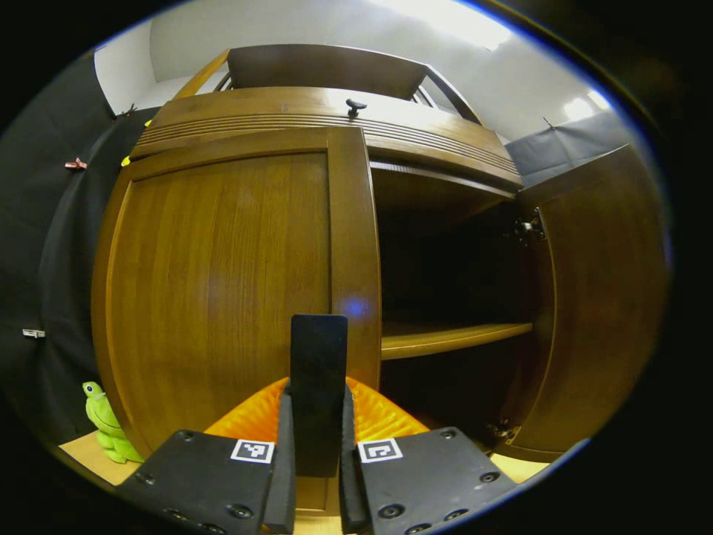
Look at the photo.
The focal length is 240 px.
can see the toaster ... false
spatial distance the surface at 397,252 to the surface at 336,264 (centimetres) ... 46.2
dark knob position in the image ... 355,106
